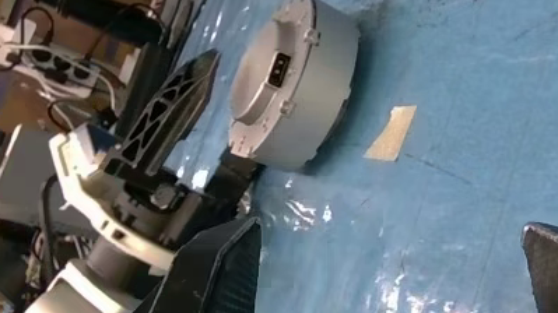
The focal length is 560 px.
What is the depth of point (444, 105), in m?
0.199
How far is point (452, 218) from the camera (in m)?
0.175
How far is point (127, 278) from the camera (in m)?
0.299
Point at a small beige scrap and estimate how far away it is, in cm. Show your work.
Position in the image: (386, 147)
Opposite edges: (379, 159), (406, 107)
Apparent size = sqrt((406 - 379)^2 + (159 - 107)^2) = 59 px
True size: about 2.3 cm
Depth = focal length * true size / apparent size = 560 * 2.3 / 59 = 21.8 cm
